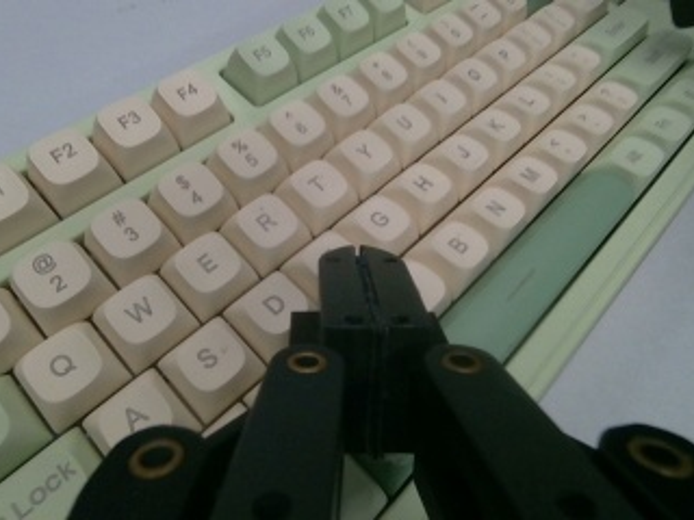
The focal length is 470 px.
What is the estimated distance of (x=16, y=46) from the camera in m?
0.188

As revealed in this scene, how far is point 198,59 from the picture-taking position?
198 millimetres

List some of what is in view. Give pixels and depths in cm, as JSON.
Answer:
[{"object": "green space bar", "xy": [543, 265], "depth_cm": 12.9}]

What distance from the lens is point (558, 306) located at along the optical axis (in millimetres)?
127

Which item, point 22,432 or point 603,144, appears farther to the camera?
point 603,144

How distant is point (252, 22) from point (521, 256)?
0.167m

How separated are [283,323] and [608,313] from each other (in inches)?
4.36

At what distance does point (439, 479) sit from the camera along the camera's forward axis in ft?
0.217

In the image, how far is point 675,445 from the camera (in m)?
0.058

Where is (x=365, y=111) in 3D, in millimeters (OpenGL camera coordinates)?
(5, 46, -146)

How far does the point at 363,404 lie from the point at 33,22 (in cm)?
22.7

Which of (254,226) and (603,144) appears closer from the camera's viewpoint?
(254,226)

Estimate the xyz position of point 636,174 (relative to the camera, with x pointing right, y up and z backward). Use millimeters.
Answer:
(89, 27, -153)

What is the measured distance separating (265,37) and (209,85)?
0.091 feet

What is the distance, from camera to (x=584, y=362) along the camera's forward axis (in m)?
0.147

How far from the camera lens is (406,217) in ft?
0.419

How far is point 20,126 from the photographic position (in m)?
0.165

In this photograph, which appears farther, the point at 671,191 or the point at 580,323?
the point at 671,191
